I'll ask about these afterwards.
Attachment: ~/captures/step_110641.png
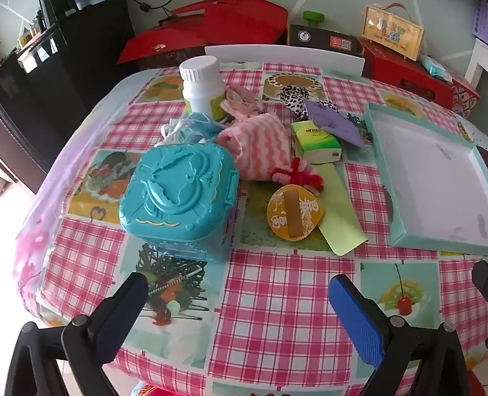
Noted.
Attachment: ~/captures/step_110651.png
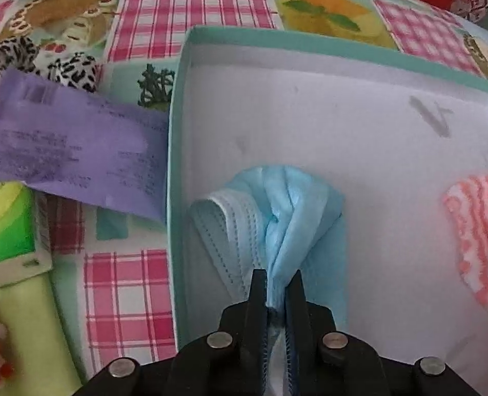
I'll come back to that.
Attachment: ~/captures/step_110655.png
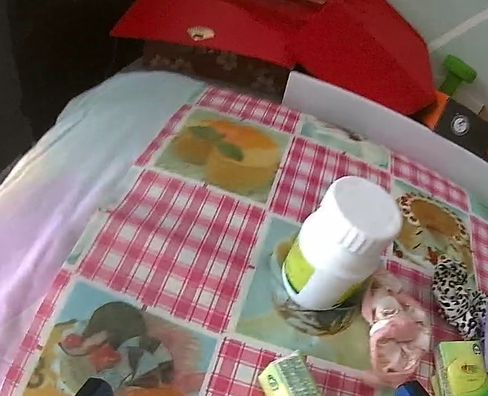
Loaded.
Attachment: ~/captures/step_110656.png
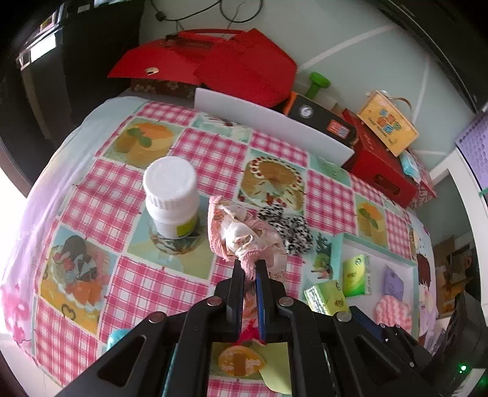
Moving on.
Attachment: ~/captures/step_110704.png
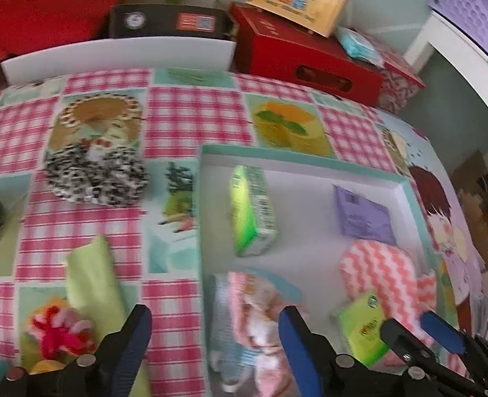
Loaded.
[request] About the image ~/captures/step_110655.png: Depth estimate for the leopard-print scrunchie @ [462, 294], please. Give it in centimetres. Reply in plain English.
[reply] About 23.5 cm from the camera.
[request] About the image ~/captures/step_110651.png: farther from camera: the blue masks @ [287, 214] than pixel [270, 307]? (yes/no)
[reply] yes
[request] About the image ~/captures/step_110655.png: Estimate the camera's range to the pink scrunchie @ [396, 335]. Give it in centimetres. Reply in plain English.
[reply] Around 21.2 cm.
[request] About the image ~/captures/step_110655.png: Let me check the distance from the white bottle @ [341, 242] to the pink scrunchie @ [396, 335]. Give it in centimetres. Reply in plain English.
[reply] ~9.3 cm
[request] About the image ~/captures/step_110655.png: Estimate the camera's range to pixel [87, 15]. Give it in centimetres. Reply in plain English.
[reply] Close to 48.2 cm.
